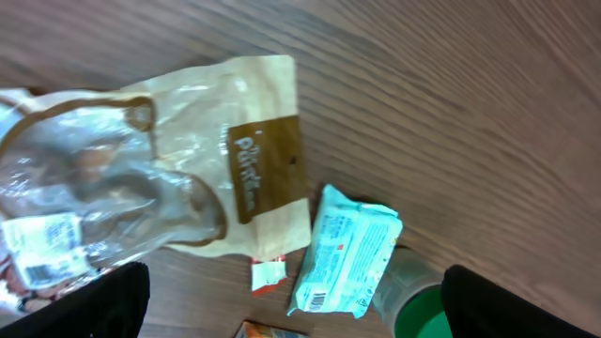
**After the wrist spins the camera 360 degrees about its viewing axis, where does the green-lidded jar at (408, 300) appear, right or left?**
right

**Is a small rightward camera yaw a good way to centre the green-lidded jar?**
yes

